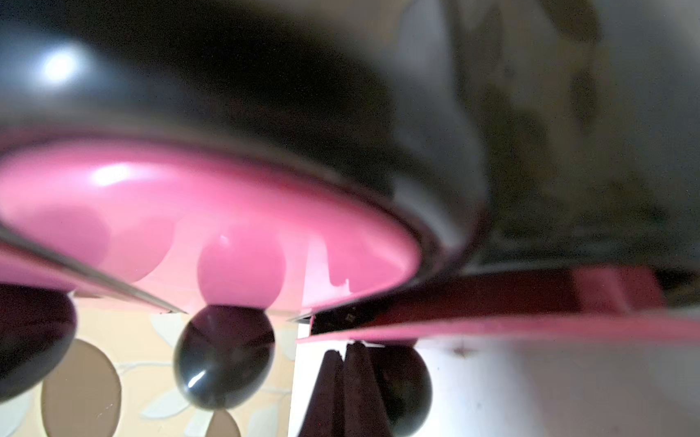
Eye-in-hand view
**Question:** i need the depth for the round black knob at pixel (405,388)
Report lengths in mm. Return JSON.
**Answer:** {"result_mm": 97}

**Question:** The spot at (397,352) from the round black knob at pixel (405,388), distance? Report lengths in mm. Return JSON.
**Answer:** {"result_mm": 11}

**Question:** Quick check: how far is the spot at (490,373) from the spot at (541,399)? Report lengths in mm. Return JSON.
**Answer:** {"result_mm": 18}

**Question:** What depth does the camera see the spot at (109,408) at? Report lengths in mm. Return JSON.
**Answer:** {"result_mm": 378}

